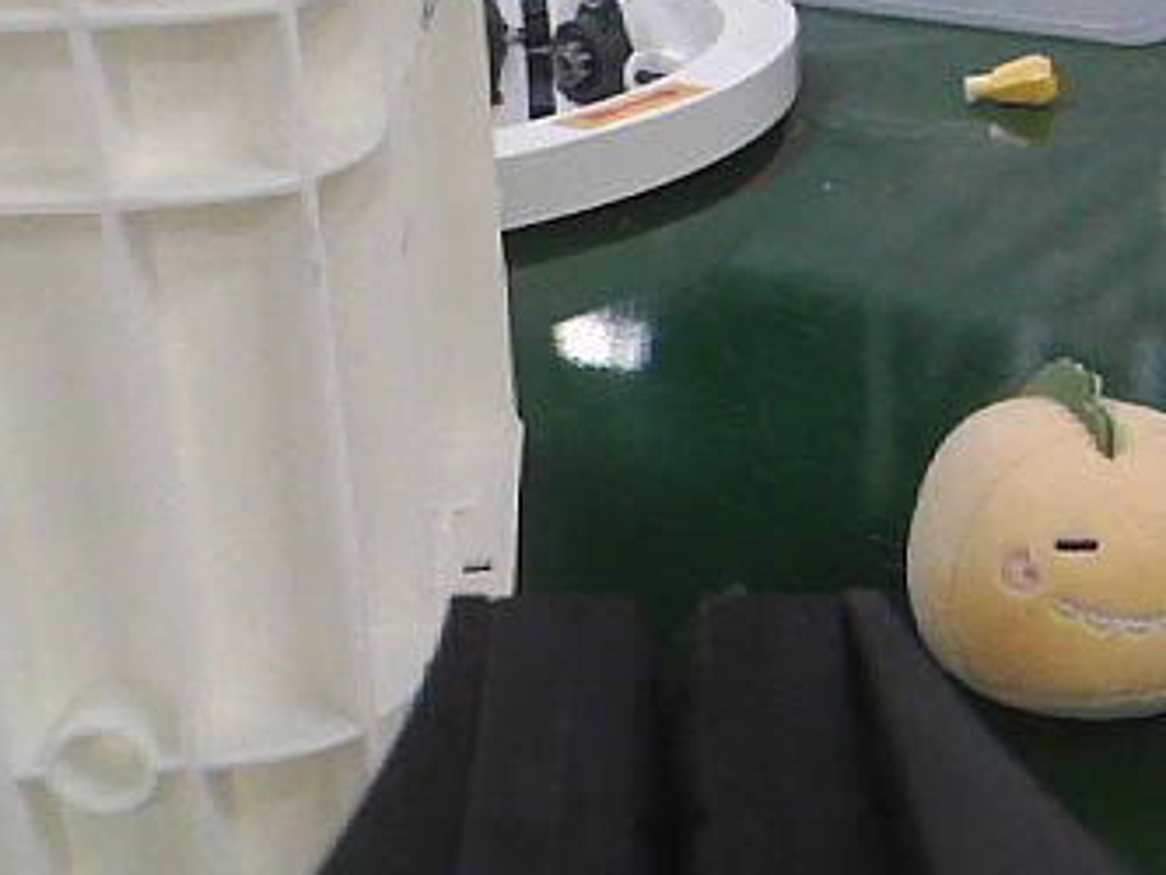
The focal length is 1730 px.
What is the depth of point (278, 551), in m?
0.27
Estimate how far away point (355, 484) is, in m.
0.27
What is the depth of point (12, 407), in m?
0.25
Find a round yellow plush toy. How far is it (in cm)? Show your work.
Position in the image: (1094, 558)
Opposite edges: (1007, 703), (1165, 418)
Size in the image = √((1165 − 1007)² + (703 − 418)²) = 326 px
Physical size ≈ 7.4 cm
Depth = focal length × physical size ÷ size in the image = 1730 × 7.4 ÷ 326 = 39.3 cm
